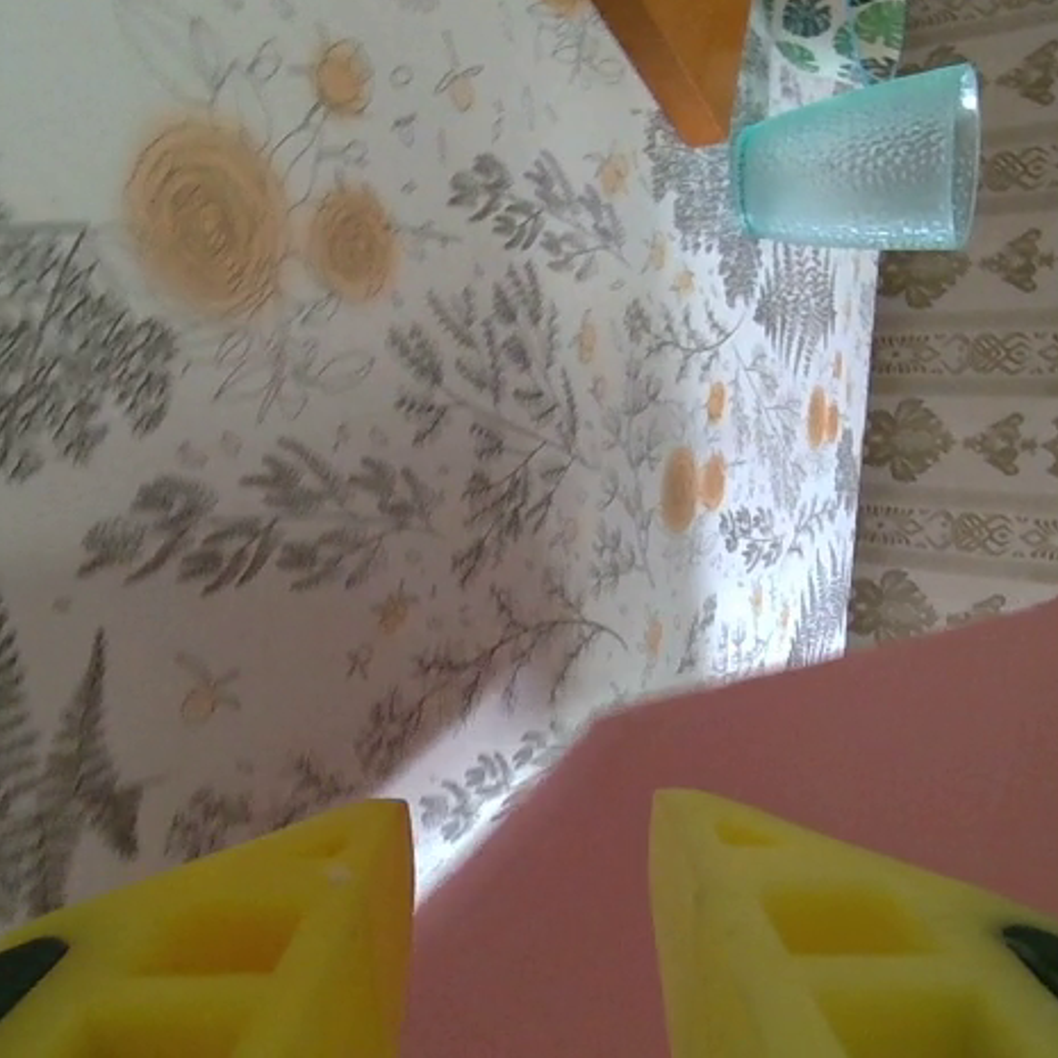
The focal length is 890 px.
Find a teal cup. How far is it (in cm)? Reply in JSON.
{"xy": [870, 169], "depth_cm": 38.0}
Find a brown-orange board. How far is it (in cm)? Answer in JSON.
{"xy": [679, 17], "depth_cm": 32.2}
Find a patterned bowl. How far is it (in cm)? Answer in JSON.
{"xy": [831, 17], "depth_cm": 37.8}
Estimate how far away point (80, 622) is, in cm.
17.0
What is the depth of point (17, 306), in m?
0.15
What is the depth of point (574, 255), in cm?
30.9
